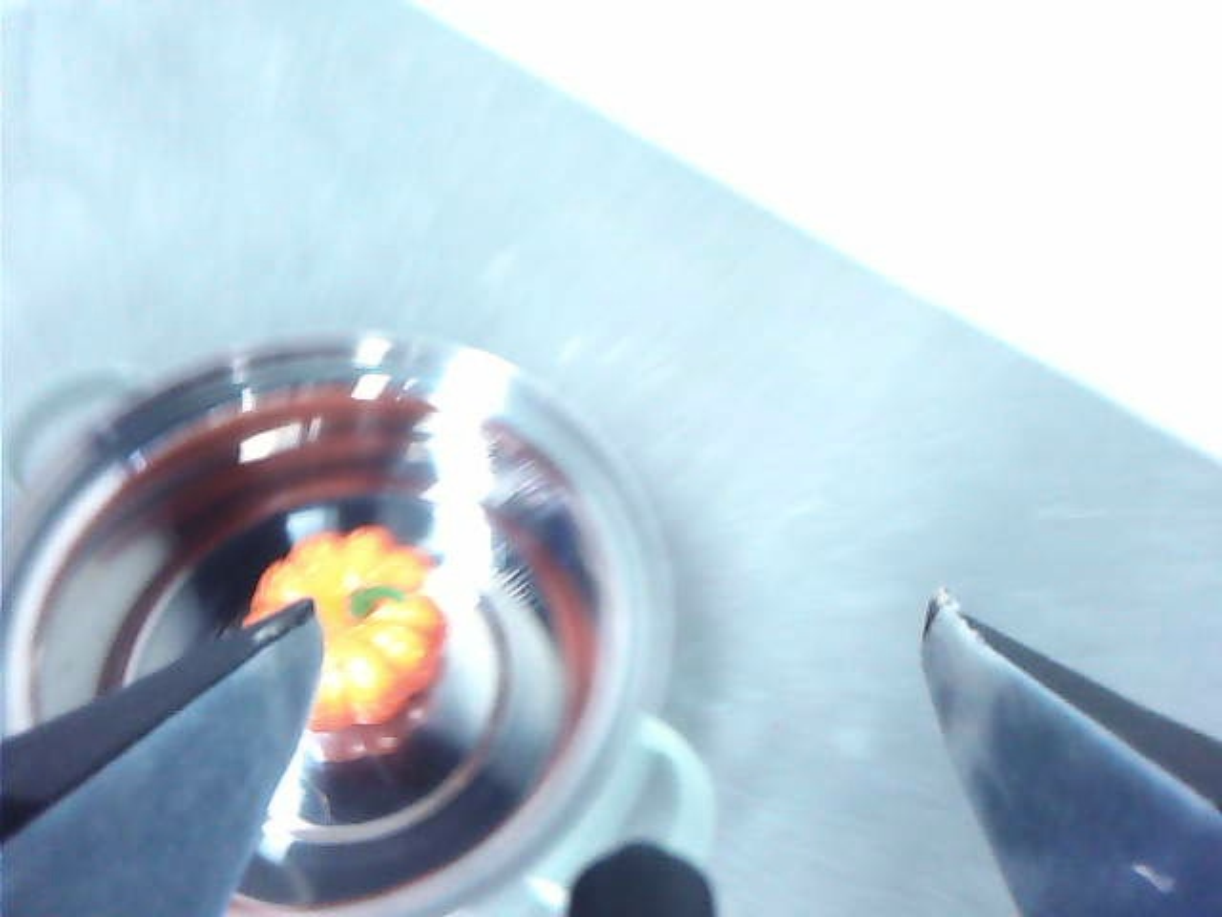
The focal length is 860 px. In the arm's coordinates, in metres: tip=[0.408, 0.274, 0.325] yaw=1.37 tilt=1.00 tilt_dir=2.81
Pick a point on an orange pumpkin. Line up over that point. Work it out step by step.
Orange pumpkin: pixel (373, 640)
Going straight down, the gripper lands at: (506, 853)
Error right in the image ≈ -0.056 m
Error up in the image ≈ 0.077 m
Image right, in the arm's axes = (cos(yaw), sin(yaw)) = (cos(1.37), sin(1.37)) = (0.199, 0.980)
Image up, in the arm's axes = (-sin(yaw), cos(yaw)) = (-0.980, 0.199)
Move = error right · image right + error up · image up = -0.056 · (0.199, 0.980) + 0.077 · (-0.980, 0.199) = (-0.087, -0.040) m
Target = tip + move = (0.408, 0.274) + (-0.087, -0.040) = (0.321, 0.234) m
Length of the move = √((-0.087)² + (-0.040)²) = 0.096 m
Already lined up (within 0.02 m)? 0.096 ≥ 0.02, so no
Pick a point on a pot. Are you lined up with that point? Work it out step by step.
Pot: pixel (631, 554)
Going straight down, the gripper lands at: (506, 853)
Error right in the image ≈ 0.038 m
Error up in the image ≈ 0.107 m
Image right, in the arm's axes = (cos(yaw), sin(yaw)) = (cos(1.37), sin(1.37)) = (0.199, 0.980)
Image up, in the arm's axes = (-sin(yaw), cos(yaw)) = (-0.980, 0.199)
Move = error right · image right + error up · image up = 0.038 · (0.199, 0.980) + 0.107 · (-0.980, 0.199) = (-0.097, 0.059) m
Target = tip + move = (0.408, 0.274) + (-0.097, 0.059) = (0.311, 0.333) m
Length of the move = √((-0.097)² + 0.059²) = 0.114 m
Lined up (within 0.02 m)? 0.114 ≥ 0.02, so no
